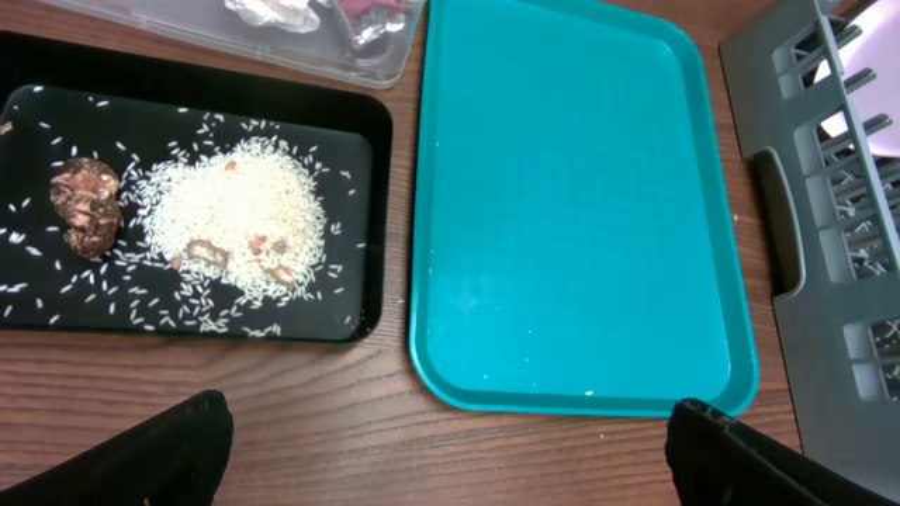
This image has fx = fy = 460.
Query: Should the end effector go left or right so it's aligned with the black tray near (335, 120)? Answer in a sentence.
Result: From the hand's current position, the black tray near (335, 120) is to the left.
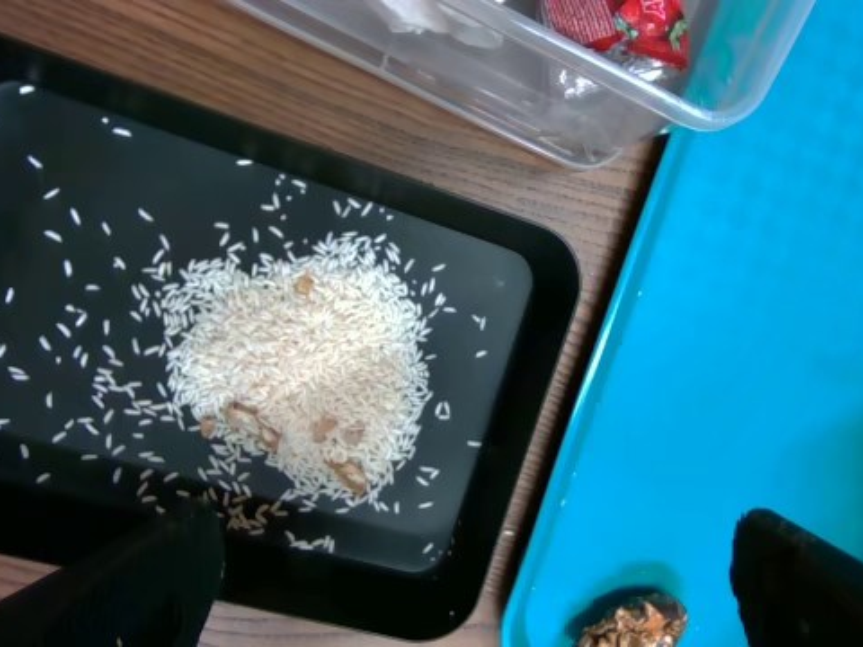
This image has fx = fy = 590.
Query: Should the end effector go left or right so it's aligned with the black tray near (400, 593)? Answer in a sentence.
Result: From the hand's current position, the black tray near (400, 593) is to the left.
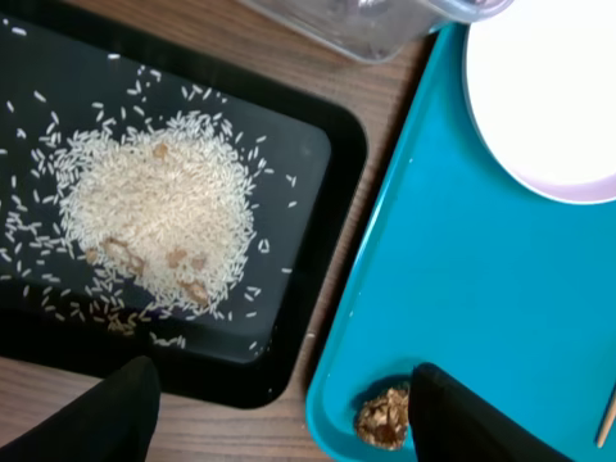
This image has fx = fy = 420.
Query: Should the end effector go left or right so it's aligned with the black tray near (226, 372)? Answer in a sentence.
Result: From the hand's current position, the black tray near (226, 372) is to the left.
